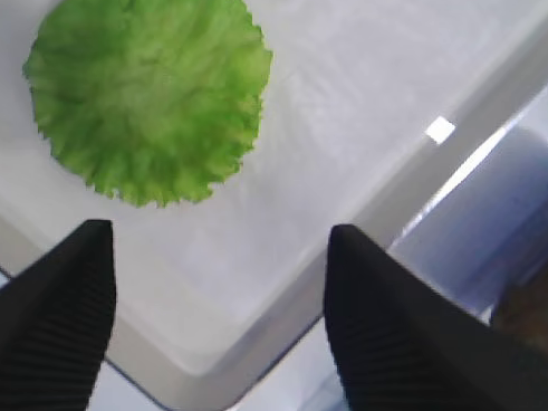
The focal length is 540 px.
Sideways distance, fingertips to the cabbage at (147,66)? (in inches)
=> 1.5 inches left
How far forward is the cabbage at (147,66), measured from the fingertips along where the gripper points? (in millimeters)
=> 153 millimeters
